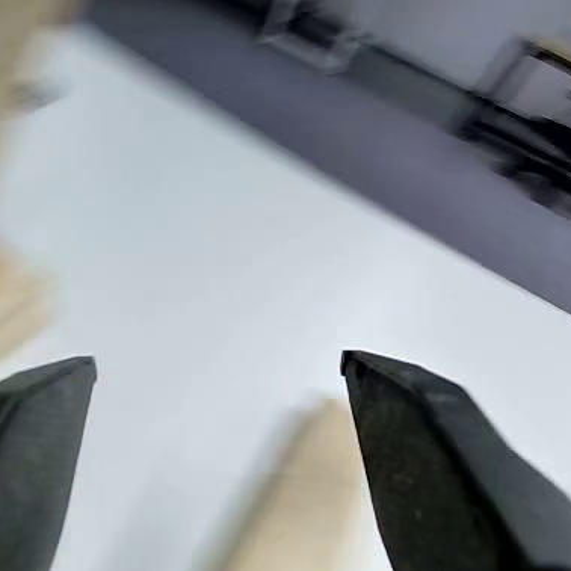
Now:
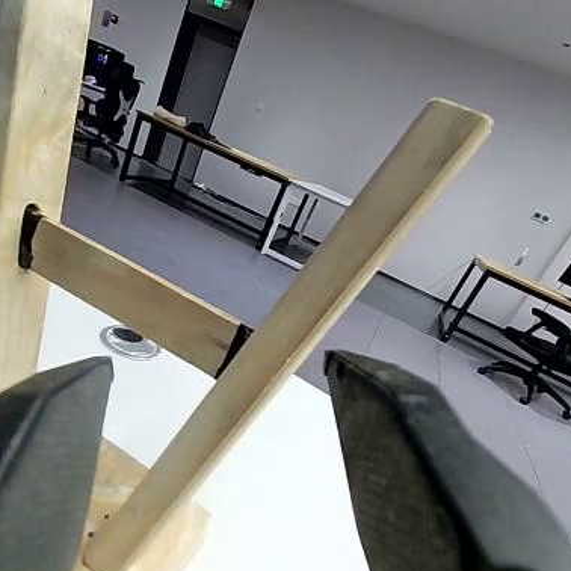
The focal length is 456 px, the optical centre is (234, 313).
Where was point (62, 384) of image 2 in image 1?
on the gripper
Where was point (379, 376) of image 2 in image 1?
on the gripper
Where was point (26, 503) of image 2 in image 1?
on the gripper
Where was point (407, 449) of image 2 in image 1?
on the gripper
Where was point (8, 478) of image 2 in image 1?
on the gripper
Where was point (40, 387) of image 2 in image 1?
on the gripper
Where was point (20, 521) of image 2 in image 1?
on the gripper
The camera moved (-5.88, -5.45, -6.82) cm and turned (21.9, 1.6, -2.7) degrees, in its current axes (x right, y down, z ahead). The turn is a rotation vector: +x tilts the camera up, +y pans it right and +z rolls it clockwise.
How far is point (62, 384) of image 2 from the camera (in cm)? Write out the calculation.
Match in image 1: it moves with the camera, so can't triangulate
Estimated depth ≈ 7.9 cm
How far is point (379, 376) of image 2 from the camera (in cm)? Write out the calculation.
Match in image 1: it moves with the camera, so can't triangulate
Estimated depth ≈ 8.0 cm
